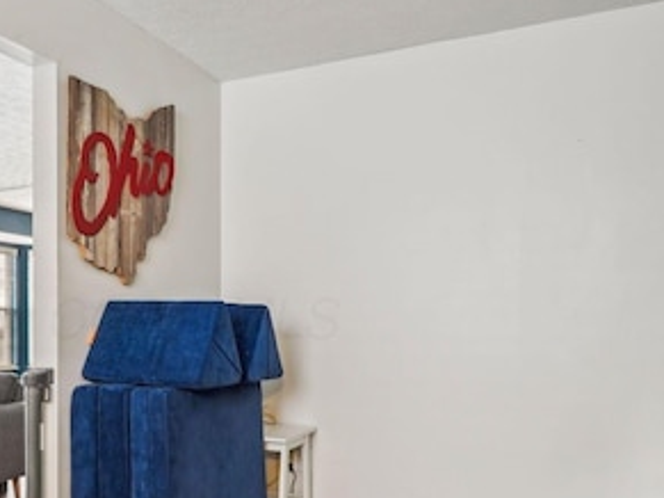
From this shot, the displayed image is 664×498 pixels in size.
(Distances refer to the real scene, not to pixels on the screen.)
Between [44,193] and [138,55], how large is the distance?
3.34 ft

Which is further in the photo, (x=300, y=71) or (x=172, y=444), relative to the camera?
(x=300, y=71)

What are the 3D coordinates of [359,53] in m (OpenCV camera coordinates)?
(0.12, -1.07, 4.17)

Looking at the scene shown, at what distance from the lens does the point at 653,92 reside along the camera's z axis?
3.72 metres

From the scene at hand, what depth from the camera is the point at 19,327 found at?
869 cm

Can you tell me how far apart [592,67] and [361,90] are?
3.70ft

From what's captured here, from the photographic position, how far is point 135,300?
3460 millimetres

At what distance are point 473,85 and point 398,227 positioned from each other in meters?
0.81

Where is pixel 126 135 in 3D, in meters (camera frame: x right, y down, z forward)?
(-1.03, -0.56, 3.47)

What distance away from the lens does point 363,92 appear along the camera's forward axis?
13.7ft

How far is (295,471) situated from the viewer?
13.2 ft

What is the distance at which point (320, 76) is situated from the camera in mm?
4282

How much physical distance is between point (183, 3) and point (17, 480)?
3.22 meters

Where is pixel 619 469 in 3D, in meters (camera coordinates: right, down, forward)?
(1.33, 1.06, 3.60)

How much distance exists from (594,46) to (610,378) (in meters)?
1.59

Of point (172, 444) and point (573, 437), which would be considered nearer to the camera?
point (172, 444)

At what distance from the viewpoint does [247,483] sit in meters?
3.36

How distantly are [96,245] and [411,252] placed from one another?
171cm

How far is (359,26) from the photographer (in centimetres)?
381

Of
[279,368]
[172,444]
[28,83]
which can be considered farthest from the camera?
[28,83]

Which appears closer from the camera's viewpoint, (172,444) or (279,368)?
(172,444)

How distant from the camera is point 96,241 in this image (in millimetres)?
3195

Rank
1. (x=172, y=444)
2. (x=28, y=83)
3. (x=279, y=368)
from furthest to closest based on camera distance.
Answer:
(x=28, y=83)
(x=279, y=368)
(x=172, y=444)
